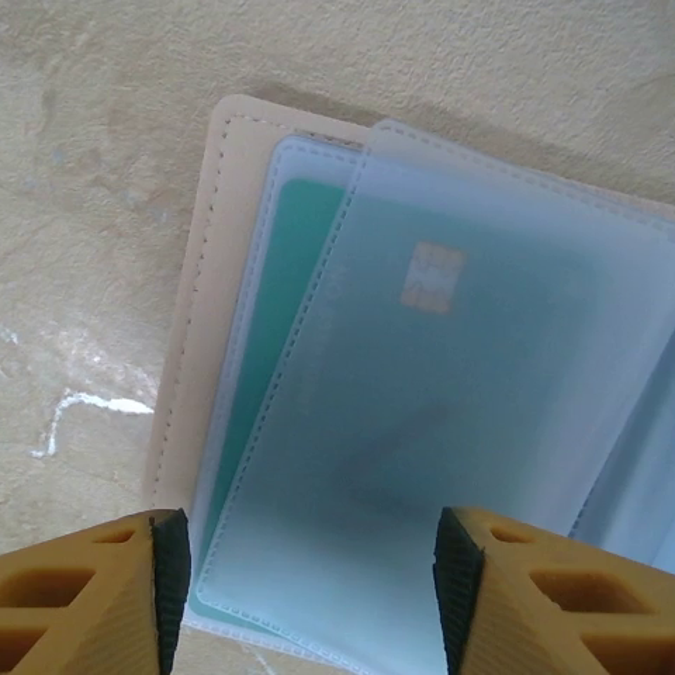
Would pushing the teal card at (277, 352) to the left, as seen from the camera, move it toward the gold chip at (436, 274)? -> no
Horizontally speaking, is the gold chip at (436, 274) between the teal card at (277, 352) and the left edge of the image? -> no
For someone being photographed and looking back at this camera, is the card holder at (204, 324) on their left or right? -> right
